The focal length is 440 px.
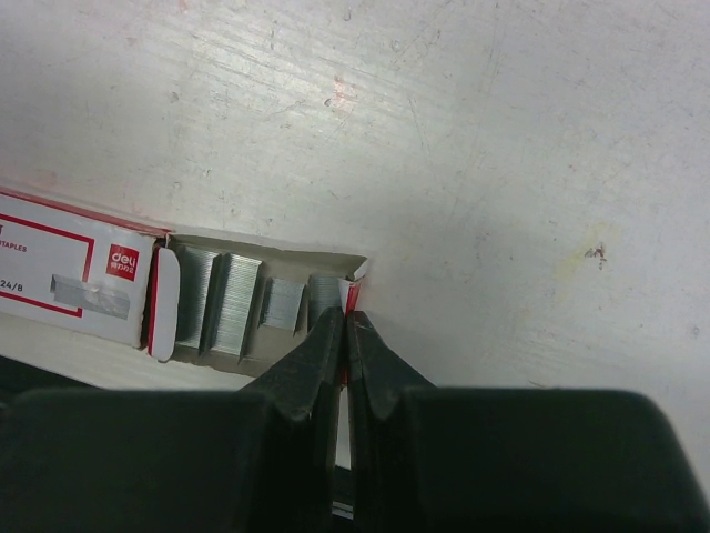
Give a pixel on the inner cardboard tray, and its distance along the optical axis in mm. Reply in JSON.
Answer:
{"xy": [277, 247], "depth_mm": 146}

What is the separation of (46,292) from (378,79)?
12.9 cm

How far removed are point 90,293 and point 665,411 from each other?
20.4 cm

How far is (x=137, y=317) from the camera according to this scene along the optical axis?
0.14 metres

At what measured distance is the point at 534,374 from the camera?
0.505 feet

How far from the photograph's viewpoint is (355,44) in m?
0.13

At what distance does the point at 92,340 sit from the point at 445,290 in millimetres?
125

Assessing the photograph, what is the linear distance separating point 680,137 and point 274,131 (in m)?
0.13

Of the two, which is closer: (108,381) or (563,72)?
(563,72)

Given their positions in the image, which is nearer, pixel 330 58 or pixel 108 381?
pixel 330 58

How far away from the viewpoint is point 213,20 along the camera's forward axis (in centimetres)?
13.3

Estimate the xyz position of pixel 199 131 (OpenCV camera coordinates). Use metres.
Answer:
(-0.049, -0.043, 0.139)

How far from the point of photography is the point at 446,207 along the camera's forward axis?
143 mm

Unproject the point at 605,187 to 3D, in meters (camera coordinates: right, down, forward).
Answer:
(0.082, -0.025, 0.141)

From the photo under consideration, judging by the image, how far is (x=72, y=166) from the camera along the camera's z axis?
14.2cm

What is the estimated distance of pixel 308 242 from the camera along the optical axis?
0.478ft

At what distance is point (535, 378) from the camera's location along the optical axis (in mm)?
154
